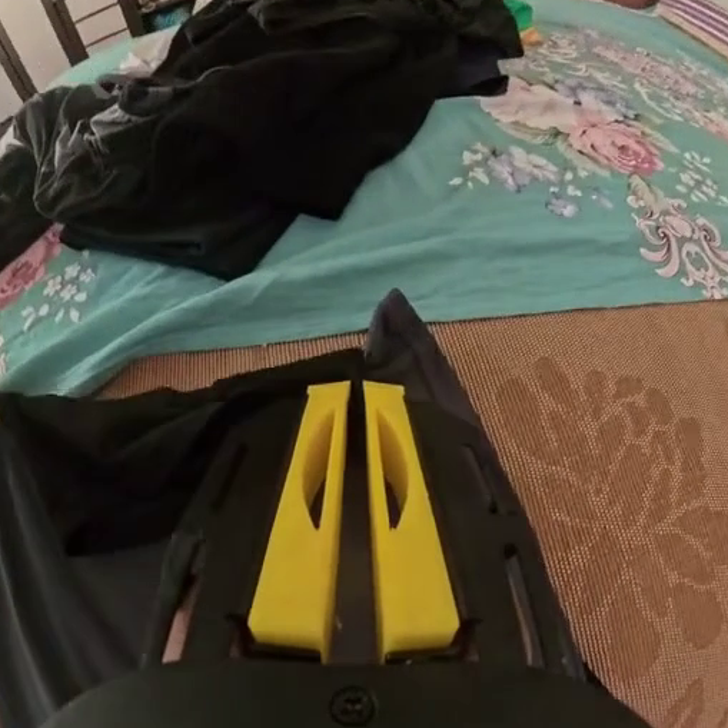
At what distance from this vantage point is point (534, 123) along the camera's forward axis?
1.256 feet

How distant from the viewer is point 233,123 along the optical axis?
0.821 feet

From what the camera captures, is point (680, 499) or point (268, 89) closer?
point (680, 499)

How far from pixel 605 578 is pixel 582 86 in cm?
60.6

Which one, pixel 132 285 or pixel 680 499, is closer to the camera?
pixel 680 499

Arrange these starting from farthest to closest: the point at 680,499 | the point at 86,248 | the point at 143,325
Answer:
the point at 86,248, the point at 143,325, the point at 680,499

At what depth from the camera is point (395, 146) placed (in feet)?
1.137

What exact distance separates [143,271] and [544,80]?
0.557m

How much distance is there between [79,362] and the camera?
0.841 feet

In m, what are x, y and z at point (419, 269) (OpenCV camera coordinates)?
(0.040, -0.068, 0.282)

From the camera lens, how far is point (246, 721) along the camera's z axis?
3.8cm

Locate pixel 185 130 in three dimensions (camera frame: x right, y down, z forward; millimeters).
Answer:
(-124, -166, 240)

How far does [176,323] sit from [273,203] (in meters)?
0.131

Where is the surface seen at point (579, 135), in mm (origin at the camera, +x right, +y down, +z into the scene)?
(242, -258, 373)

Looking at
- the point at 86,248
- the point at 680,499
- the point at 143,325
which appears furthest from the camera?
the point at 86,248

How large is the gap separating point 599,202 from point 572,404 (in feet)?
0.684

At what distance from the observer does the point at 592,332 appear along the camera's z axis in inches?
10.17

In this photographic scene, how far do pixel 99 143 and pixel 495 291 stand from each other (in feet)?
1.033

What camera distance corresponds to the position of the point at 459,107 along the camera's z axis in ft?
1.279

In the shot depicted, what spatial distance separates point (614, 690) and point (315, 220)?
0.386m

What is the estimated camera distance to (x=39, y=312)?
29.0cm

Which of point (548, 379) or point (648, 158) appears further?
point (648, 158)

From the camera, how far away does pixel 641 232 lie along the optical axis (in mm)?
294
